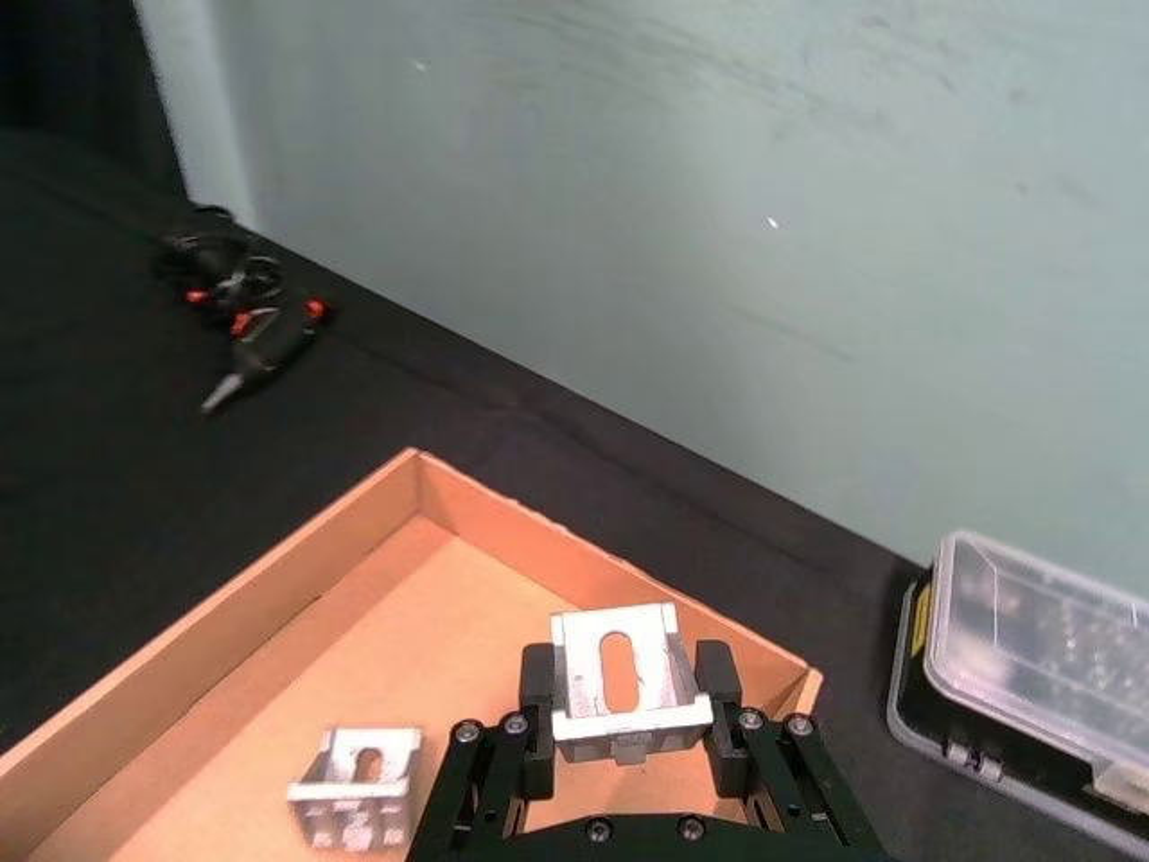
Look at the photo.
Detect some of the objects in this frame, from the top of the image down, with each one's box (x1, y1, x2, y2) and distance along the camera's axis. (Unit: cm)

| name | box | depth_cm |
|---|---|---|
| brown cardboard box | [0, 451, 820, 862] | 31.0 |
| clear plastic organizer case | [925, 532, 1149, 812] | 27.5 |

